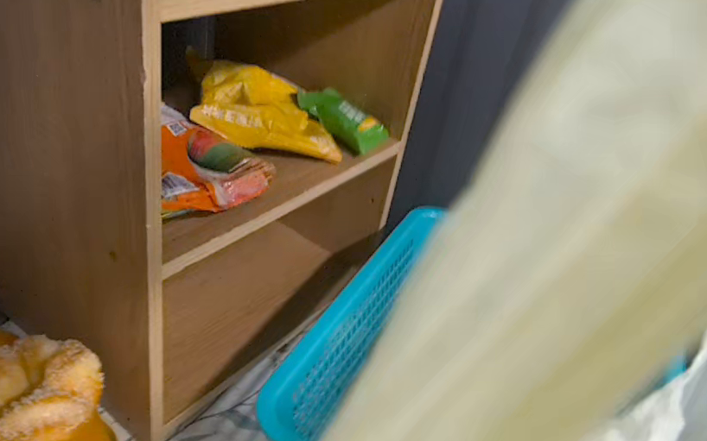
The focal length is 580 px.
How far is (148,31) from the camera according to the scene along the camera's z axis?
28.8 centimetres

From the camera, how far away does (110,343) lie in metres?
0.414

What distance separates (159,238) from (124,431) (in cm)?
19.6

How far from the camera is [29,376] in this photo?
0.384 metres

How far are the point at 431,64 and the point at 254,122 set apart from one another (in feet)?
0.781

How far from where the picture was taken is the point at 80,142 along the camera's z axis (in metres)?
0.348

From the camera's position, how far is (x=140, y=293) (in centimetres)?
36.6

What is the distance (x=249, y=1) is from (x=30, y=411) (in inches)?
10.49

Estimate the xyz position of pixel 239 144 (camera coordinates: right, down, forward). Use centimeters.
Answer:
(-9.7, -5.7, 48.9)

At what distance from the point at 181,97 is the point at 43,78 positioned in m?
0.185

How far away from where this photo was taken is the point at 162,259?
14.47 inches

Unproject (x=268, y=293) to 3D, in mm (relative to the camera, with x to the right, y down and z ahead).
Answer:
(-92, 74, 601)

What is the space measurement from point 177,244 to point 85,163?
0.075 metres

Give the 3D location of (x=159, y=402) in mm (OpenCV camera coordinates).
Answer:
(-148, 130, 415)

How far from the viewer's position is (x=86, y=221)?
1.229 ft

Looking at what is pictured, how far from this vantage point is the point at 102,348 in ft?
1.393

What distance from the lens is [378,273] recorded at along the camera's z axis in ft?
1.731
